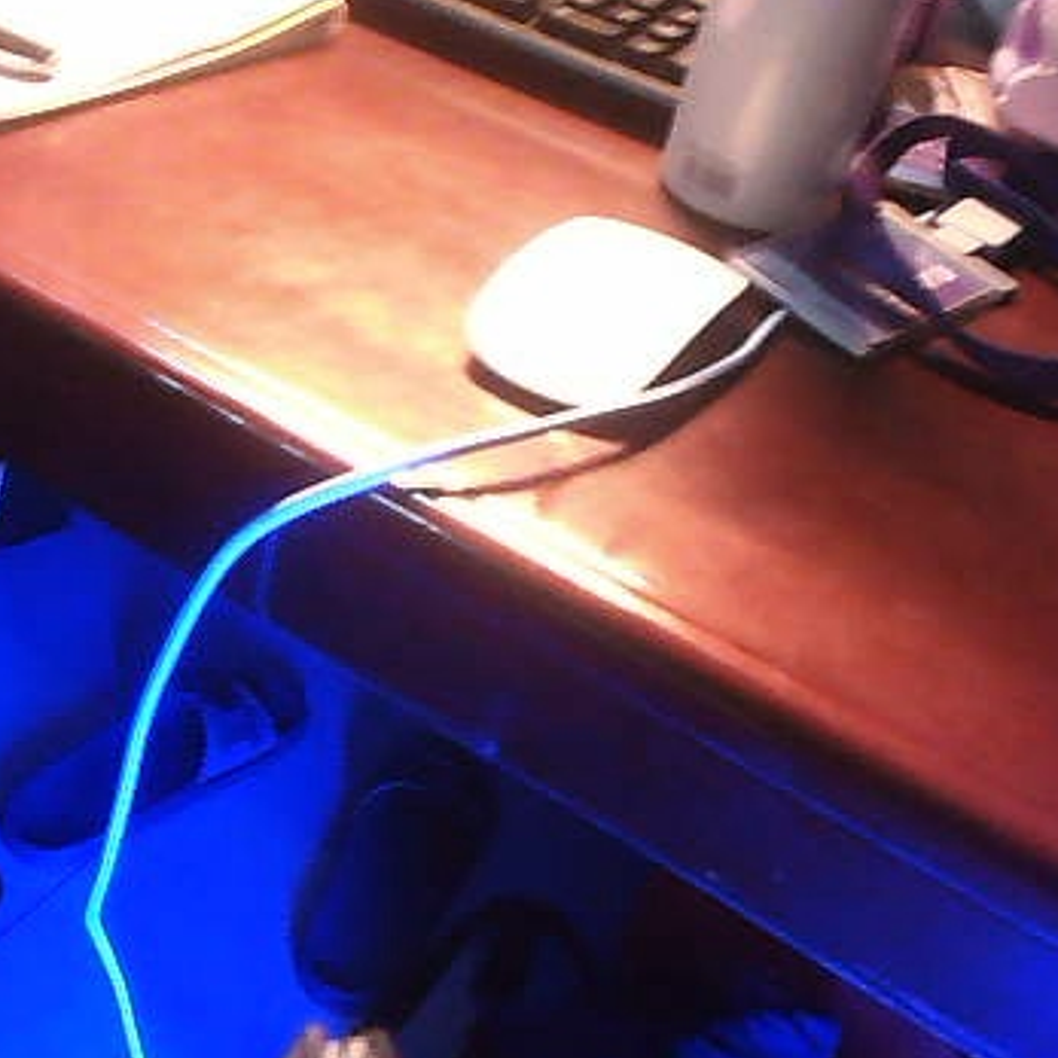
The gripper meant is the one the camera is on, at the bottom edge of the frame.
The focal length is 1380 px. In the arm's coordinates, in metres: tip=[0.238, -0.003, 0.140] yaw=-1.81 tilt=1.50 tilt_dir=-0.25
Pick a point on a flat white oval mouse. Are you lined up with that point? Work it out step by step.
Flat white oval mouse: at (611, 306)
Going straight down, the gripper lands: below the picture
Error right in the picture ~ 0.060 m
Error up in the picture ~ 0.311 m
Picture right, in the arm's axes = (cos(yaw), sin(yaw)) = (cos(-1.81), sin(-1.81)) = (-0.237, -0.972)
Picture up, in the arm's axes = (-sin(yaw), cos(yaw)) = (0.972, -0.237)
Move = error right * picture right + error up * picture up = 0.060 * (-0.237, -0.972) + 0.311 * (0.972, -0.237) = (0.288, -0.132) m
Goal = tip + move = (0.238, -0.003) + (0.288, -0.132) = (0.526, -0.135) m
Length of the move = sqrt(0.288**2 + (-0.132)**2) = 0.317 m
Lined up (within 0.02 m)? 0.317 >= 0.02, so no
